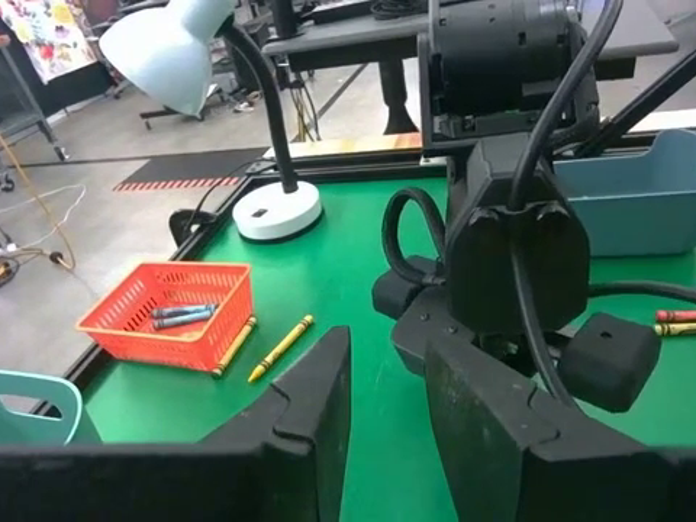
If the gripper moved right, as seen from its wrist camera, would that carry it toward the yellow crayon at pixel (305, 324)?
A. yes
B. no
Answer:
B
If this photo were mirrored side-to-side, on which side of centre would the teal bin at pixel (647, 197) be: left or right?
A. left
B. right
Answer:
A
